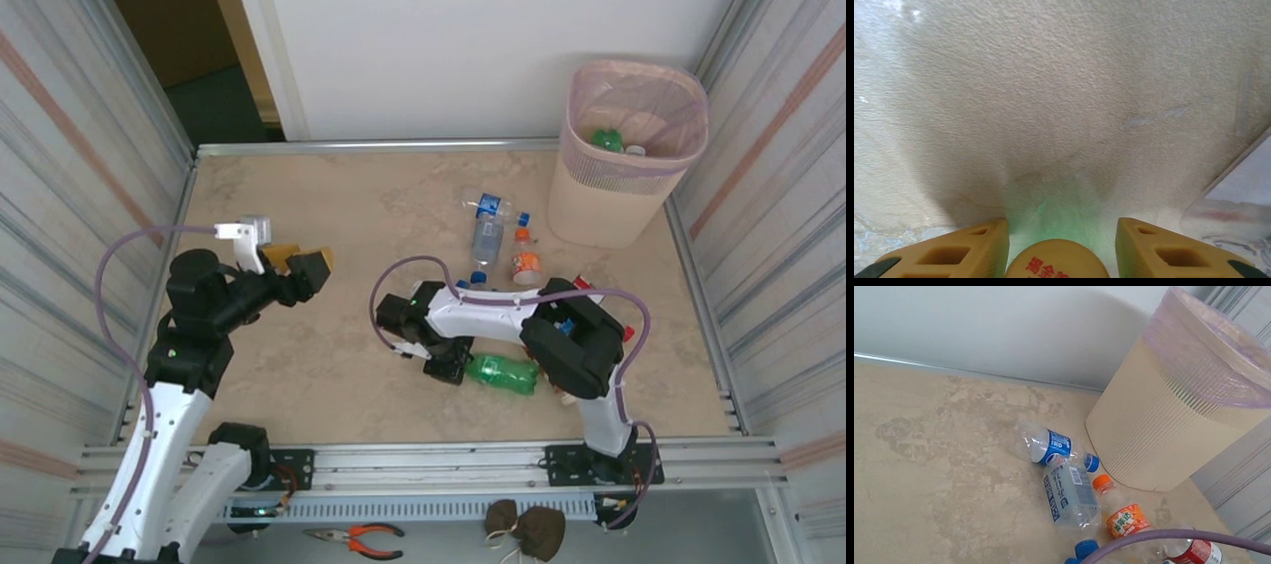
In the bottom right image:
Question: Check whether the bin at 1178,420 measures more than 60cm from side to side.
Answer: No

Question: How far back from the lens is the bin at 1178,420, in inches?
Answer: 22.4in

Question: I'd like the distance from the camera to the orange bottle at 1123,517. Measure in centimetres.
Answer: 52.7cm

